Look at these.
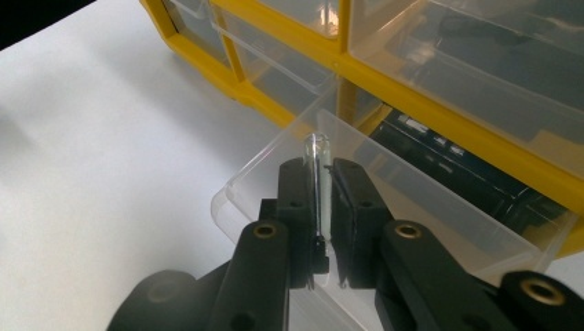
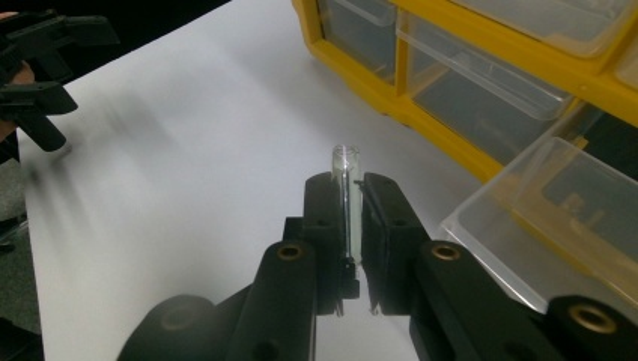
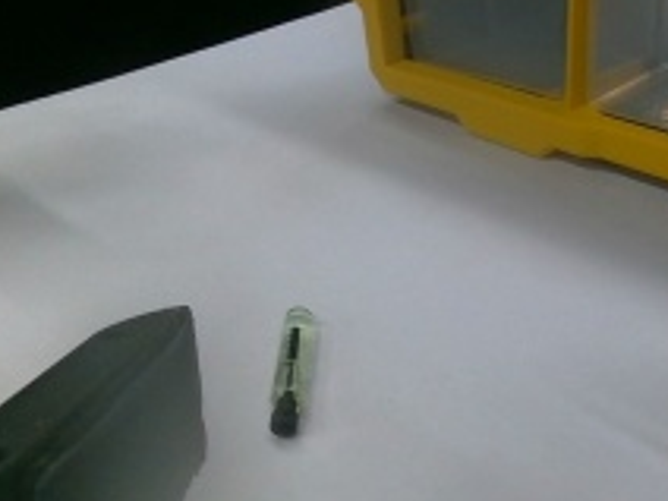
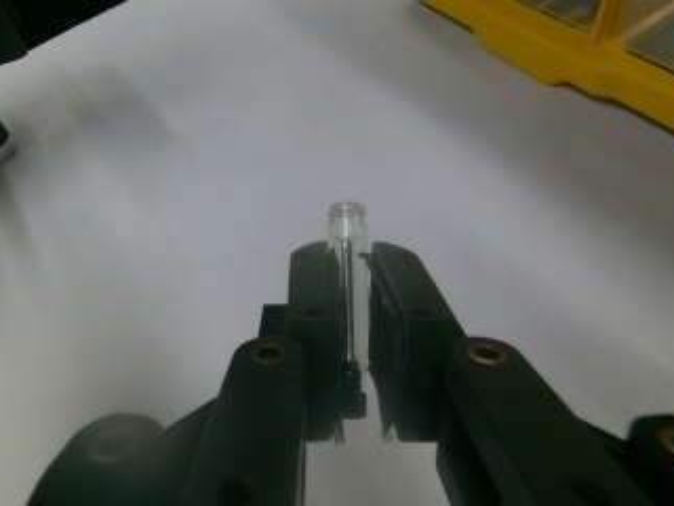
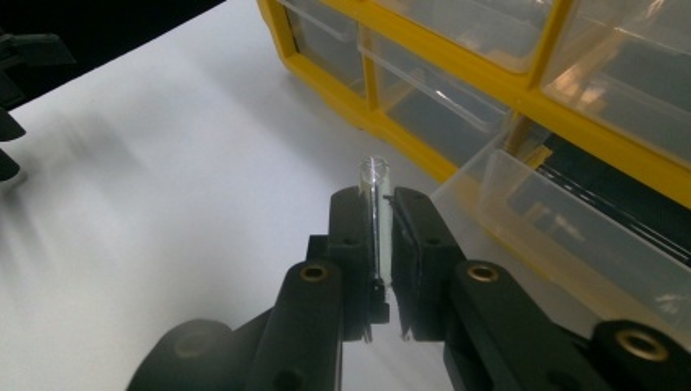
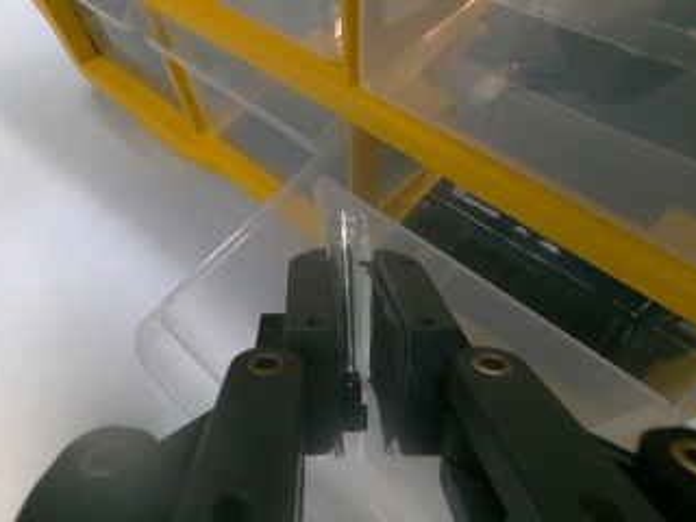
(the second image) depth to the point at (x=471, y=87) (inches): 8
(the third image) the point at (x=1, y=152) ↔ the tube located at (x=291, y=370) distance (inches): 11
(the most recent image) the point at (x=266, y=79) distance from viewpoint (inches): 7
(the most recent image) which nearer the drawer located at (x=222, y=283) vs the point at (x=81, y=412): drawer located at (x=222, y=283)
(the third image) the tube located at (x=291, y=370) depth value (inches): 9
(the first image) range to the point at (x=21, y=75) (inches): 15
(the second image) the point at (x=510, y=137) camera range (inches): 8
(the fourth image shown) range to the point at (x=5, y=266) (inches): 10
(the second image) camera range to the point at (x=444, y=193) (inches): 10
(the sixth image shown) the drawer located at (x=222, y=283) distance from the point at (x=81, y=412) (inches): 5
